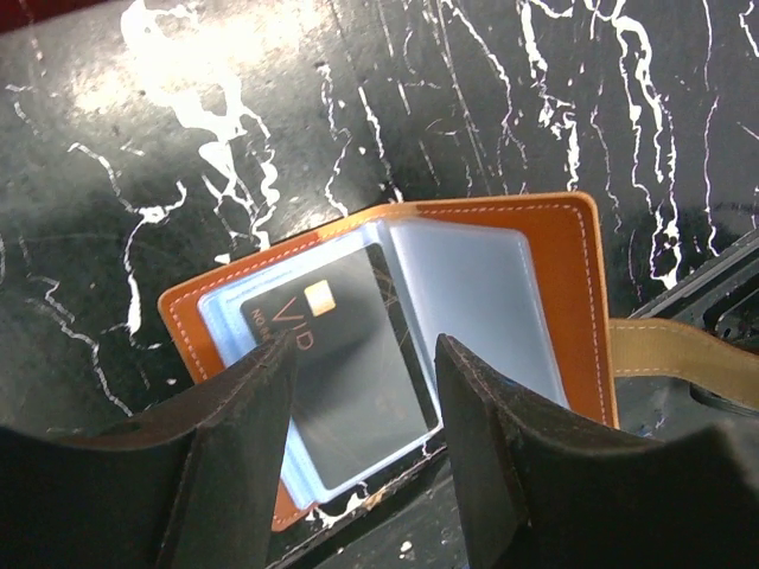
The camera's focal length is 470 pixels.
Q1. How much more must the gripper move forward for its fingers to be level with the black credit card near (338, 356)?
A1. 0.009 meters

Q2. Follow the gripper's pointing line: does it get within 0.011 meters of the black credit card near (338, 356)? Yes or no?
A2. No

